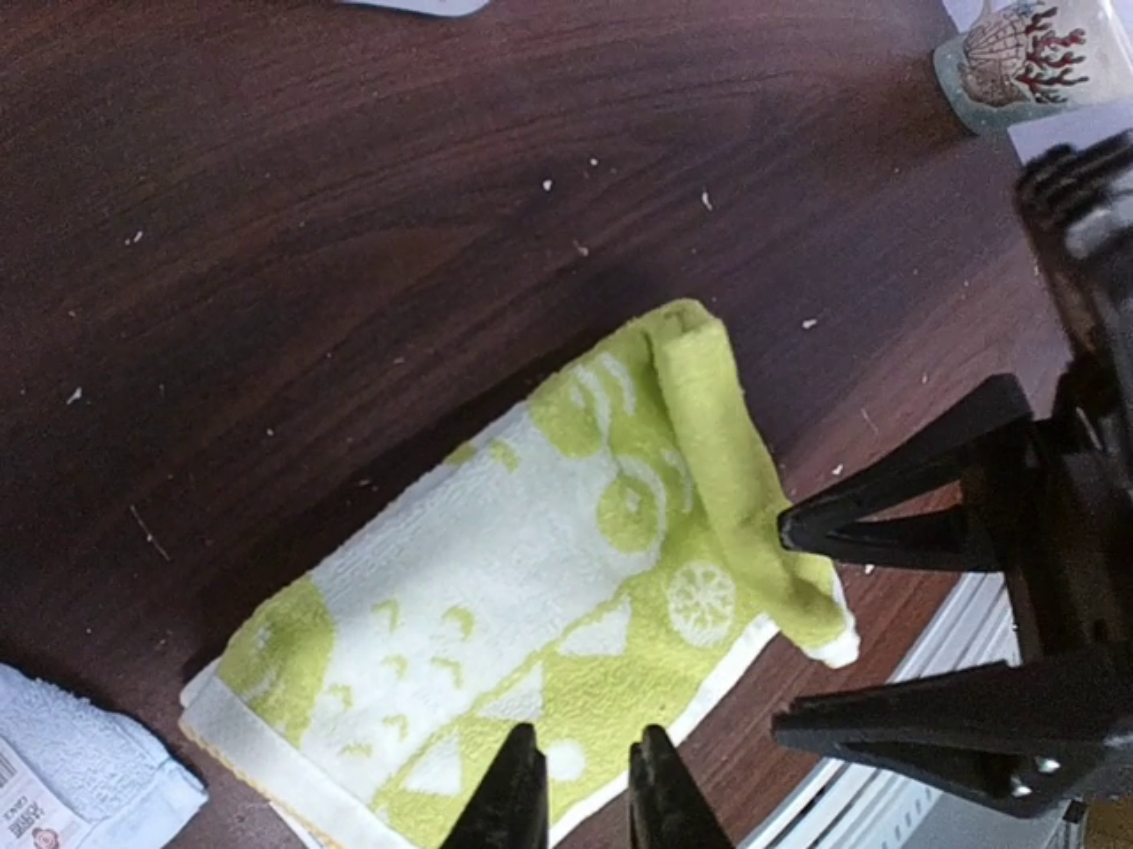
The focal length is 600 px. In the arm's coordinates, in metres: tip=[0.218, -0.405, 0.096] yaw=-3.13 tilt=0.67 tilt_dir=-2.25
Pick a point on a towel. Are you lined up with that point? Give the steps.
Towel: pixel (585, 575)
Spot straight below the gripper: (471, 647)
Error right in the image ≈ 0.035 m
Error up in the image ≈ 0.019 m
Image right, in the arm's axes = (cos(yaw), sin(yaw)) = (cos(-3.13), sin(-3.13)) = (-1.000, -0.012)
Image up, in the arm's axes = (-sin(yaw), cos(yaw)) = (0.012, -1.000)
Move = error right × image right + error up × image up = 0.035 × (-1.000, -0.012) + 0.019 × (0.012, -1.000) = (-0.035, -0.019) m
Target = tip + move = (0.218, -0.405) + (-0.035, -0.019) = (0.183, -0.424) m
Distance to move = √((-0.035)² + (-0.019)²) = 0.040 m
Lined up (within 0.02 m)? 0.040 ≥ 0.02, so no
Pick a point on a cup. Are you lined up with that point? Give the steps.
Cup: pixel (1032, 61)
Spot straight below the gripper: (471, 647)
Error right in the image ≈ 0.316 m
Error up in the image ≈ 0.304 m
Image right, in the arm's axes = (cos(yaw), sin(yaw)) = (cos(-3.13), sin(-3.13)) = (-1.000, -0.012)
Image up, in the arm's axes = (-sin(yaw), cos(yaw)) = (0.012, -1.000)
Move = error right × image right + error up × image up = 0.316 × (-1.000, -0.012) + 0.304 × (0.012, -1.000) = (-0.312, -0.308) m
Target = tip + move = (0.218, -0.405) + (-0.312, -0.308) = (-0.094, -0.713) m
Distance to move = √((-0.312)² + (-0.308)²) = 0.438 m
Lined up (within 0.02 m)? 0.438 ≥ 0.02, so no
